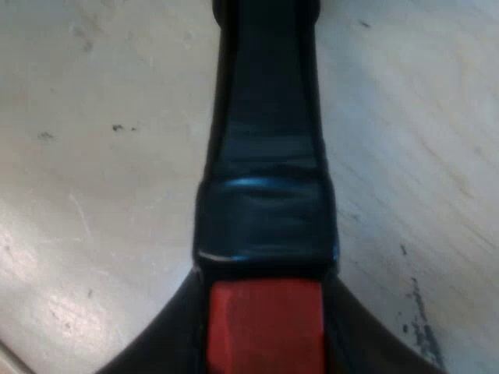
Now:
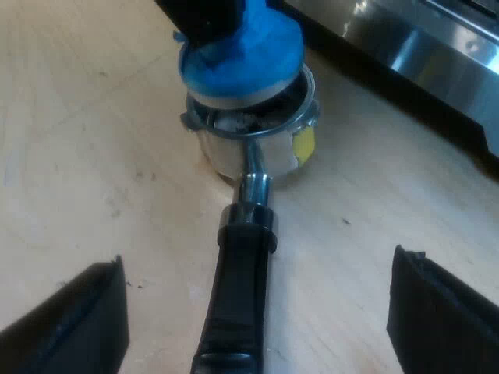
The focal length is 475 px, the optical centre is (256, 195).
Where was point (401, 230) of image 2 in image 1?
[432, 25]
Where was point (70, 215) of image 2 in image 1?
[35, 55]
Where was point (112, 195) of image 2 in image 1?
[79, 25]
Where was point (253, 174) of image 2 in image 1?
out of view
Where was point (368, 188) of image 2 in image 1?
out of view
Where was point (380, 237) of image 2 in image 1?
[408, 37]
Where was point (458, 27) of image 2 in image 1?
out of view
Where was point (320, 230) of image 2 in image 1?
[335, 37]
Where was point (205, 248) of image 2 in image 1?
[201, 77]
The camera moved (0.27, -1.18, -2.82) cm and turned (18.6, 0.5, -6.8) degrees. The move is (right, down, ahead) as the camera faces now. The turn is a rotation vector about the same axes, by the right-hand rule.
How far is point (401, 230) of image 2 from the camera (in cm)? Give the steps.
Match in image 1: (432, 25)
Lens distortion: small
Without the rotation = (432, 25) rotated by (-18.6, -0.5, 6.8) degrees = (427, 206)
Shift in x = 427 − 401 = 26 px
Pixels from centre = 427 − 256 = 171 px
Depth = (focal length × move right − pixels from centre × move ahead) / shift = (475 × 0.27 − 171 × (-2.82)) / 26 = (128.25 − (-482.22)) / 26 = 610.47 / 26 = 23.5 cm
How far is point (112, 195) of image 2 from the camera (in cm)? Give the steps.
Match in image 1: (79, 25)
Lens distortion: small
Without the rotation = (79, 25) rotated by (-18.6, -0.5, 6.8) degrees = (97, 167)
Shift in y = 167 − 195 = -28 px
Pixels from centre = 167 − 195 = -28 px
Depth = (focal length × move down − pixels from centre × move ahead) / shift = (475 × (-1.18) − (-28) × (-2.82)) / (-28) = (-560.5 − 78.96) / (-28) = -639.46 / (-28) = 22.8 cm
